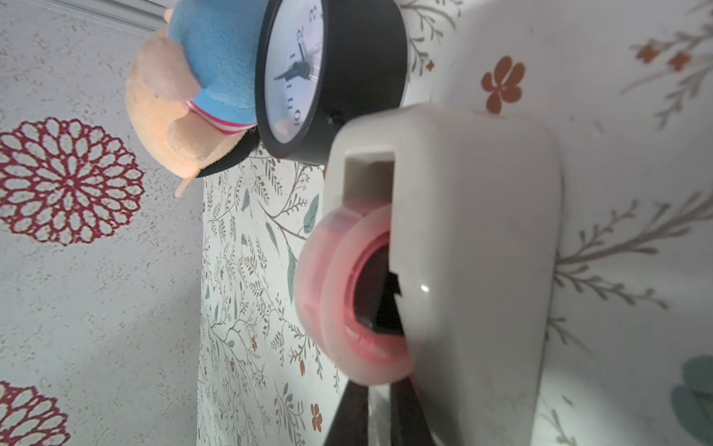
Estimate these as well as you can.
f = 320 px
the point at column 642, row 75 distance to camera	7 cm
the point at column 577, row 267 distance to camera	9 cm
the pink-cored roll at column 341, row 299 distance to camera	8 cm
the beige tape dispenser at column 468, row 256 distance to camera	7 cm
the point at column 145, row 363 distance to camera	58 cm
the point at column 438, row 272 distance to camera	7 cm
